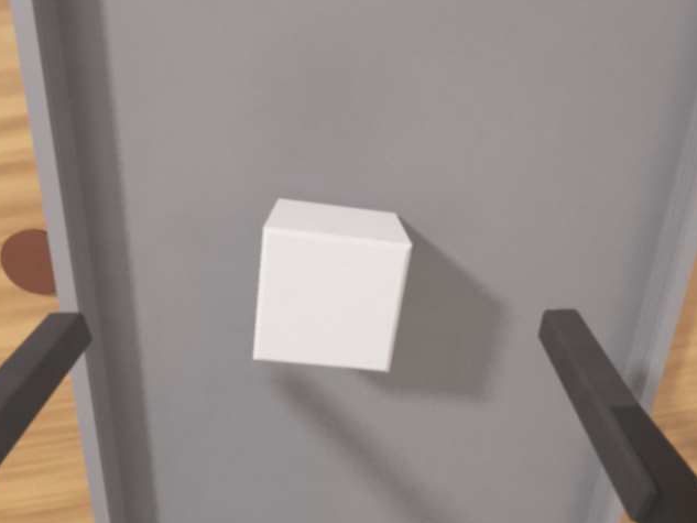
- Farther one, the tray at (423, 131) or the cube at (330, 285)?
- the tray
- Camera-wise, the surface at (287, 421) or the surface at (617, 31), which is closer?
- the surface at (617, 31)
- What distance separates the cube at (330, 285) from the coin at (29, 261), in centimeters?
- about 9.8 centimeters
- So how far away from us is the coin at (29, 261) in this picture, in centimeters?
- about 15.0 centimeters
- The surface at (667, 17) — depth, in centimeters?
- about 13.2 centimeters
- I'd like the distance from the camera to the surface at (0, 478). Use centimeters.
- about 17.8 centimeters
